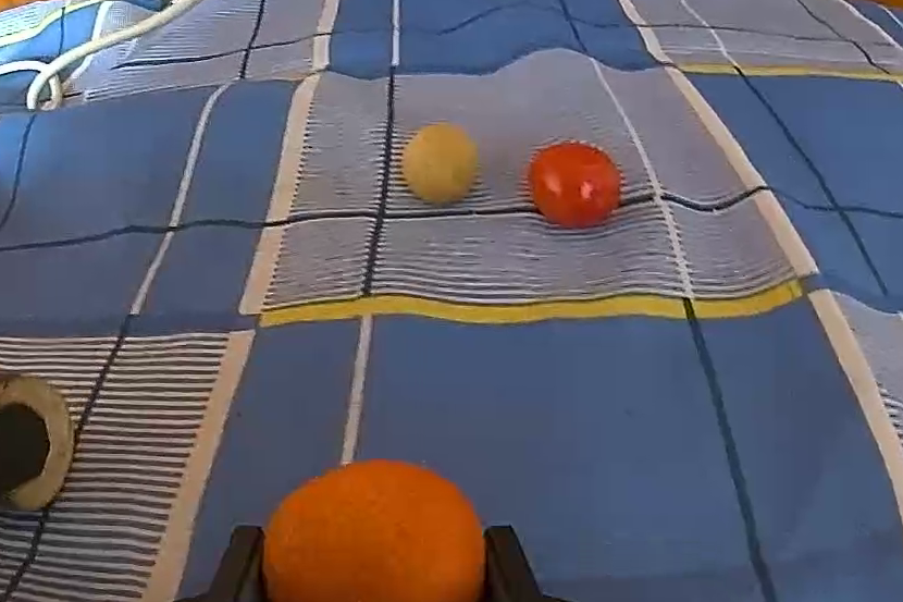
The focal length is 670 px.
Would a rightward swipe starting at the tomato at (x=577, y=182), as seen by the camera, head toward the orange at (x=376, y=545)?
Answer:
No
In the image, which direction should the tomato at (x=577, y=182) be nudged to increase its distance from the yellowish fruit at (x=437, y=167), right or left?
Answer:
Right
Does the right side of the frame lie nearer to the blue checked cloth at (x=885, y=403) than the left side does?
Answer:
Yes
